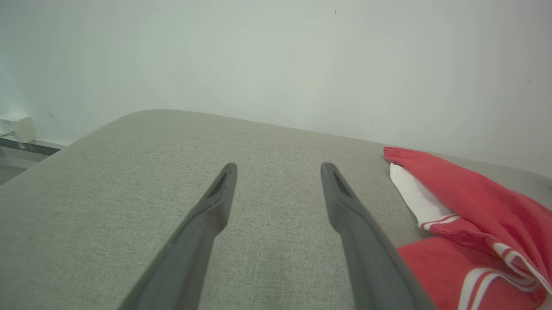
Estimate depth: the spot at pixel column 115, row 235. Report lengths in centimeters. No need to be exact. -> About 19 cm from the camera.
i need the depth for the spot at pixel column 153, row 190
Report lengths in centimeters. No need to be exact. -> Its depth is about 24 cm.
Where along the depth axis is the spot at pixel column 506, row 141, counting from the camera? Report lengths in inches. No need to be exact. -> Somewhere near 24 in.
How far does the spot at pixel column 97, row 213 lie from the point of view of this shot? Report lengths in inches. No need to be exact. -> 8 in from the camera.
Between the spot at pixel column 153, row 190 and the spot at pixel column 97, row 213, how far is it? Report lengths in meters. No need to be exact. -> roughly 0.06 m
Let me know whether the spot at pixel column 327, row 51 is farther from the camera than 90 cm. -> No
